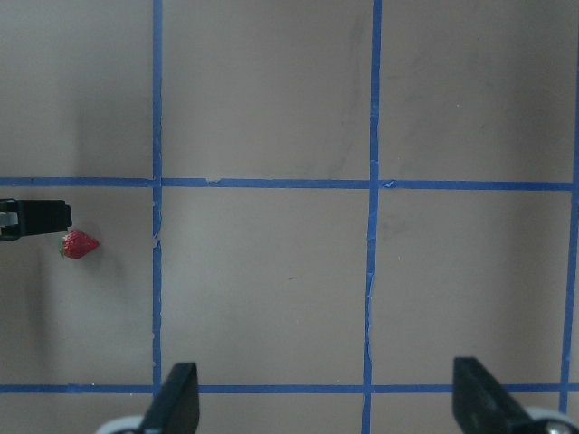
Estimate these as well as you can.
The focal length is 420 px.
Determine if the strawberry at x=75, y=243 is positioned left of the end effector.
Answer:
yes
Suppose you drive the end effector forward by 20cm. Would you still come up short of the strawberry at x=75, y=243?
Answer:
yes
